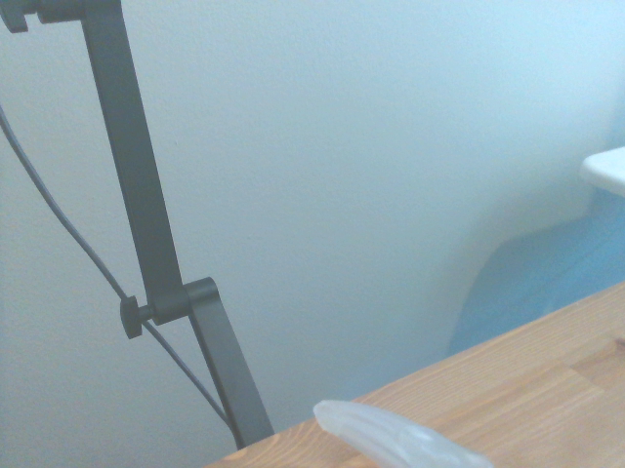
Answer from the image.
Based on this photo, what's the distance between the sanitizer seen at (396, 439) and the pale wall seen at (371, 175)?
Estimated: 0.419 m.

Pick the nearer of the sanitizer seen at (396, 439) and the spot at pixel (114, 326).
The closer one is the sanitizer seen at (396, 439).

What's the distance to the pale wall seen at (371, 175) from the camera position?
Depth: 0.736 m.

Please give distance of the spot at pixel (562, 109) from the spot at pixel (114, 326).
About 0.679 m, straight-line.

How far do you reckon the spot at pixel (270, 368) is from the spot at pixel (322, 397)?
~0.119 m

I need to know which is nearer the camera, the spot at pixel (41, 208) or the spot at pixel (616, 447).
That's the spot at pixel (616, 447).

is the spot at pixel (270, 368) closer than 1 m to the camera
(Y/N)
Y.

